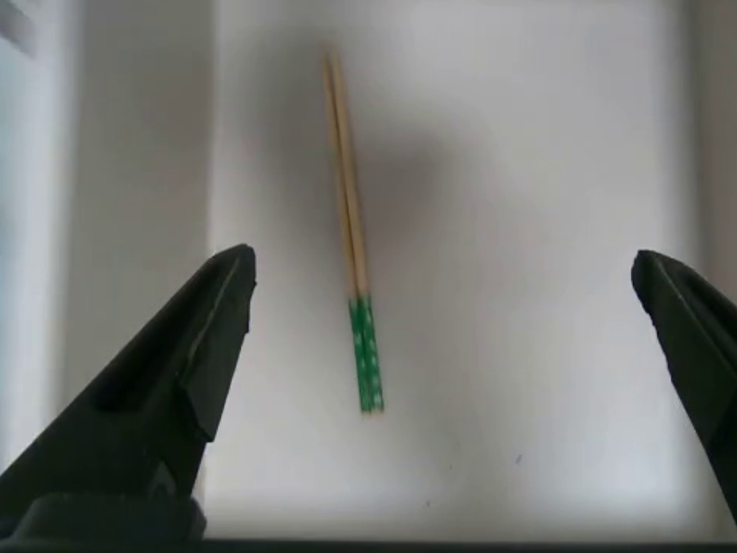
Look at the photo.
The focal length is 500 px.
please estimate depth for point 558,94
Tell me briefly. -> The range from the camera to point 558,94 is 12.8 inches.
How much distance separates the camera from point 703,245? Tell me briefly. -> In camera coordinates, point 703,245 has a depth of 11.6 inches.
Work out how far point 386,37 is from the camera's viewpoint. Tell me briefly. -> Point 386,37 sits 13.3 inches from the camera.
The chopsticks at 352,252 — depth? Tell me briefly. -> Relative to the camera, the chopsticks at 352,252 sits at a depth of 13.5 inches.
Distance of point 389,496 from camera < 7 inches? -> no
Please estimate how far the chopsticks at 352,252 lies from point 703,245. Tell me briefly. -> The segment joining the chopsticks at 352,252 and point 703,245 has a length of 8.8 inches.
what is distance of point 407,59 to the camera
Tell me briefly. -> The camera is separated from point 407,59 by 13.3 inches.
